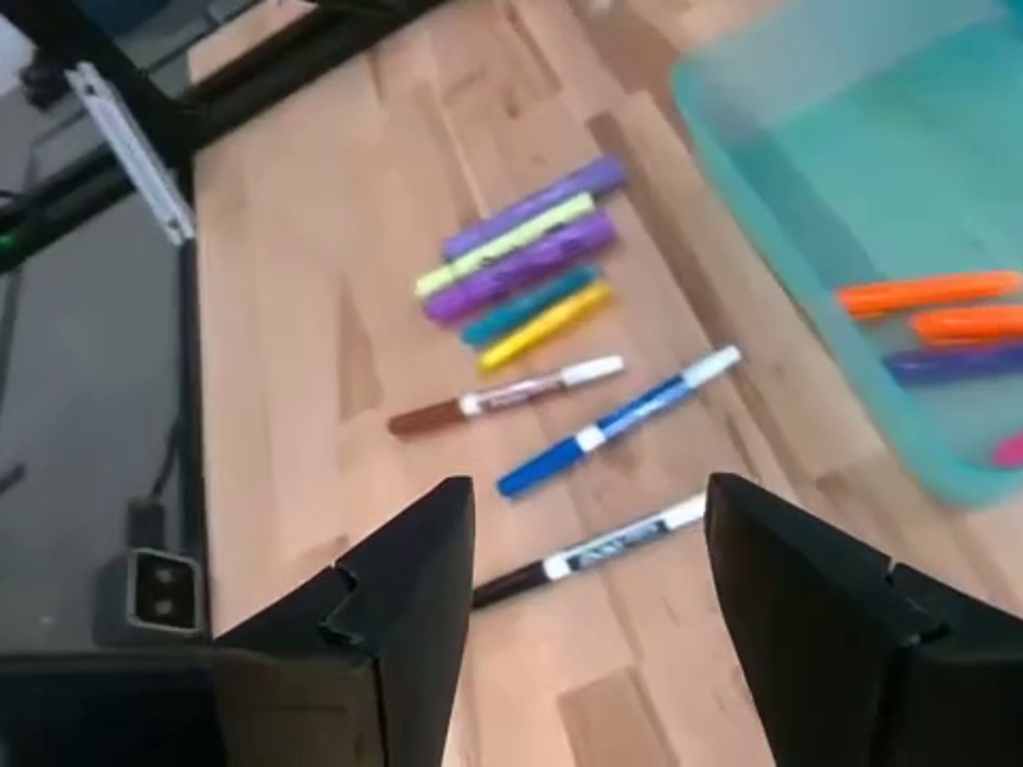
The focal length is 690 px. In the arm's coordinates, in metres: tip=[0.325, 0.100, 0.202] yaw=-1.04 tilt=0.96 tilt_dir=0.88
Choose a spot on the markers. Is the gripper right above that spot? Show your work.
Markers: at (548, 388)
Spot straight below the gripper: (786, 668)
Gap right in the image ~ -0.095 m
Gap up in the image ~ 0.142 m
Image right, in the arm's axes = (cos(yaw), sin(yaw)) = (cos(-1.04), sin(-1.04)) = (0.506, -0.862)
Image up, in the arm's axes = (-sin(yaw), cos(yaw)) = (0.862, 0.506)
Move = gap right * image right + gap up * image up = -0.095 * (0.506, -0.862) + 0.142 * (0.862, 0.506) = (0.074, 0.154) m
New position = tip + move = (0.325, 0.100) + (0.074, 0.154) = (0.399, 0.254) m
Length of the move = sqrt(0.074**2 + 0.154**2) = 0.171 m
Lined up (within 0.02 m)? 0.171 >= 0.02, so no
